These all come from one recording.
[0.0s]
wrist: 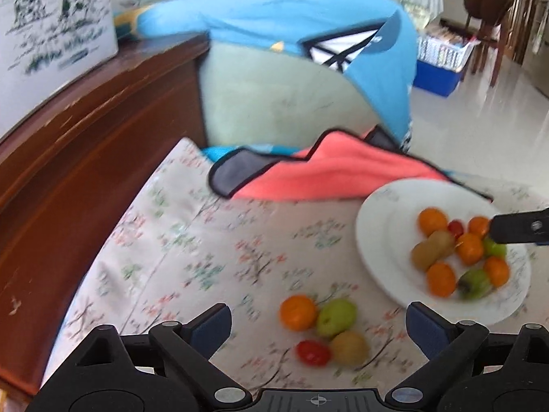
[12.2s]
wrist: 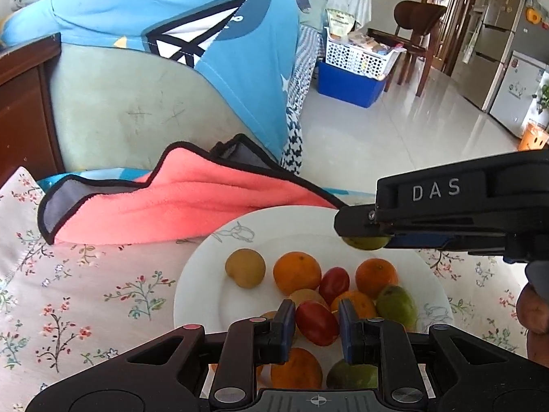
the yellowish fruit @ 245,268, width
roughly 2.9 centimeters
